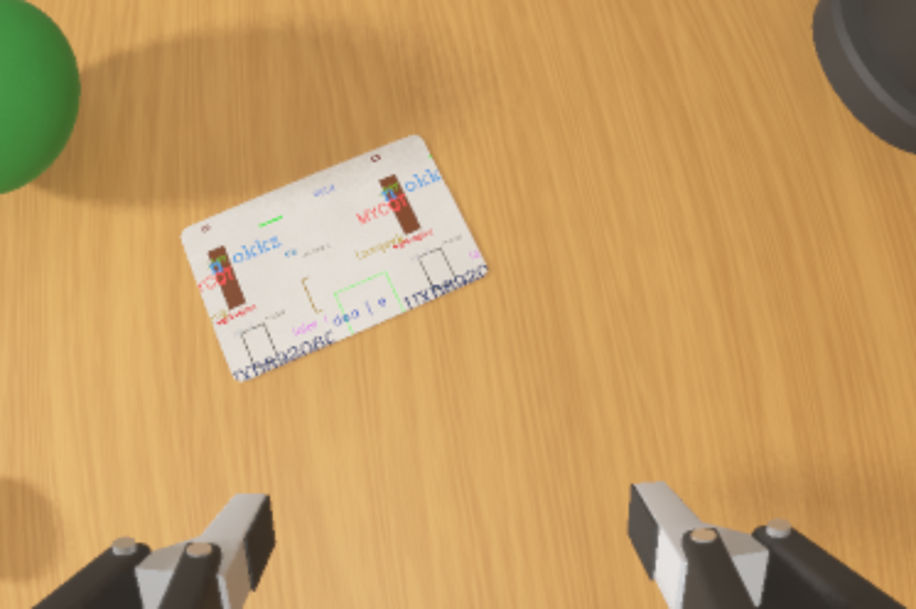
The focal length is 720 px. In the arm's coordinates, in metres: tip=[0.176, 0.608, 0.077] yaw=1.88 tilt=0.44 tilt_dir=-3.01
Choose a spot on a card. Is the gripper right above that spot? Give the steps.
Card: pixel (330, 256)
Spot straight below the gripper: (432, 508)
Error right in the picture ≈ -0.031 m
Error up in the picture ≈ 0.077 m
Picture right, in the arm's axes = (cos(yaw), sin(yaw)) = (cos(1.88), sin(1.88)) = (-0.304, 0.953)
Picture up, in the arm's axes = (-sin(yaw), cos(yaw)) = (-0.953, -0.304)
Move = error right * picture right + error up * picture up = -0.031 * (-0.304, 0.953) + 0.077 * (-0.953, -0.304) = (-0.064, -0.053) m
Goal = tip + move = (0.176, 0.608) + (-0.064, -0.053) = (0.112, 0.555) m
Distance to move = sqrt((-0.064)^2 + (-0.053)^2) = 0.083 m
Lined up (within 0.02 m)? 0.083 >= 0.02, so no
